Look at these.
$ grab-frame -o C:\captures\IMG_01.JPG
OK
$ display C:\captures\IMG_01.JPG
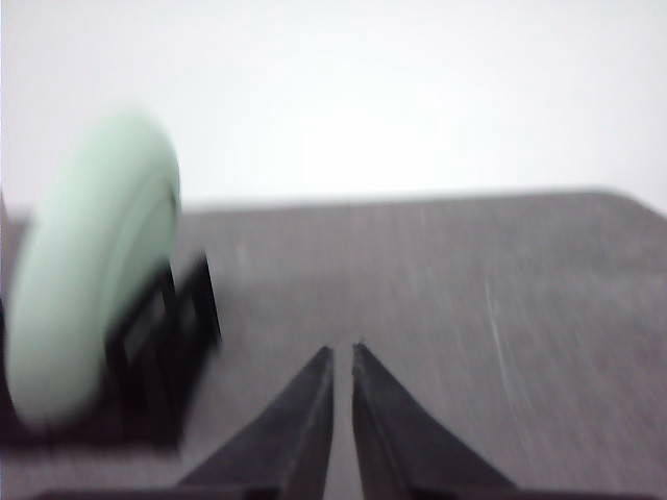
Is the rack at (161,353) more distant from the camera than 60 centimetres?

no

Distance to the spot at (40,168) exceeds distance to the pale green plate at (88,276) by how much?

46.2 centimetres

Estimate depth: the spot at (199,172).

71.3 centimetres

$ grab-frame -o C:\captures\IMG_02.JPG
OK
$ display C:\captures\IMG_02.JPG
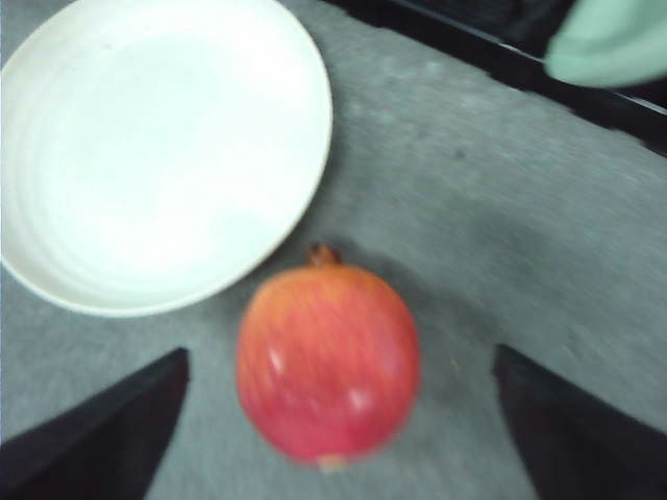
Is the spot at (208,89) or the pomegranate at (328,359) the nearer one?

the pomegranate at (328,359)

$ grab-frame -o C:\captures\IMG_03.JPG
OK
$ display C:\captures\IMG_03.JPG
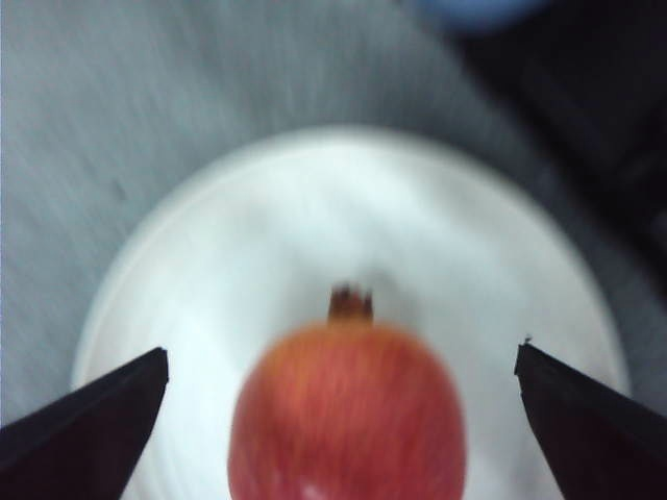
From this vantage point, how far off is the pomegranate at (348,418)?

12.1 centimetres

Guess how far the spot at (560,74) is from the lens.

17.8 centimetres

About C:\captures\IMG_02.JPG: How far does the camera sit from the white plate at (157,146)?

27.4 centimetres

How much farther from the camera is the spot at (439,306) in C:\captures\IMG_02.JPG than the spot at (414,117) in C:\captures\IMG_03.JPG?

3.3 centimetres

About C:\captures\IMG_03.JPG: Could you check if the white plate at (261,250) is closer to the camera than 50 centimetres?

yes

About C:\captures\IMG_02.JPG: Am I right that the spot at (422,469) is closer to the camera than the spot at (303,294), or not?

no

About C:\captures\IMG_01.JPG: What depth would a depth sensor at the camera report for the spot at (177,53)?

64.6 centimetres

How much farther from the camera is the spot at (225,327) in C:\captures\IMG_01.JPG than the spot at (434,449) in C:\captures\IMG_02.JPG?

20.6 centimetres

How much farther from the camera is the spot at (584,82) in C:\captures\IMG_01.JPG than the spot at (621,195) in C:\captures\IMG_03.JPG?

49.6 centimetres

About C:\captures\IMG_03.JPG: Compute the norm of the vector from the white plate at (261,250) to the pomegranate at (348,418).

9.4 centimetres

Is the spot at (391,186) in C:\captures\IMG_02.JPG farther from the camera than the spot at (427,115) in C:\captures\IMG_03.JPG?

yes

